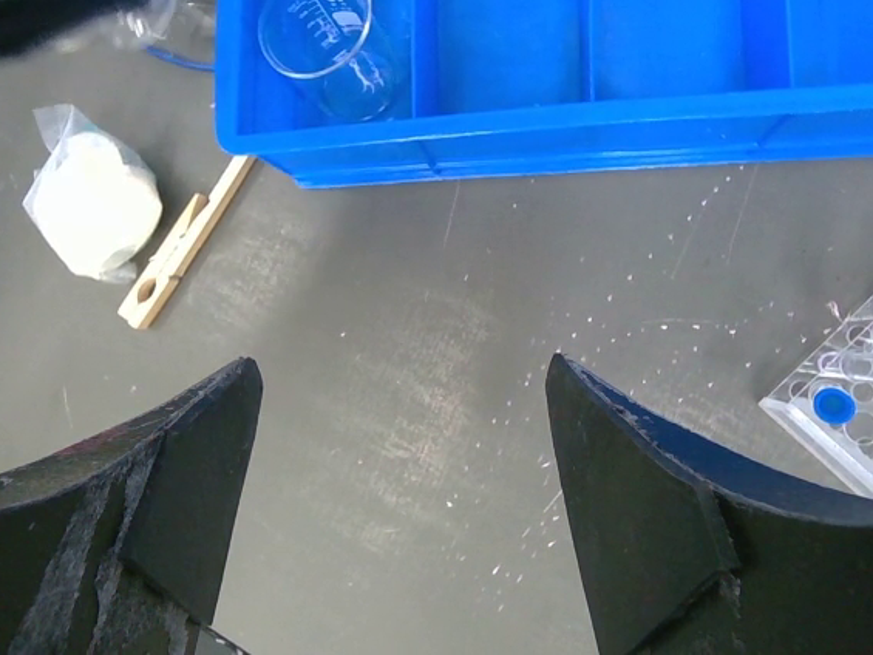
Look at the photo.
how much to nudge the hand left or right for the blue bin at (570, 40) Right: 3.5 inches
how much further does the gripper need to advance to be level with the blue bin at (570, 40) Approximately 9.5 inches
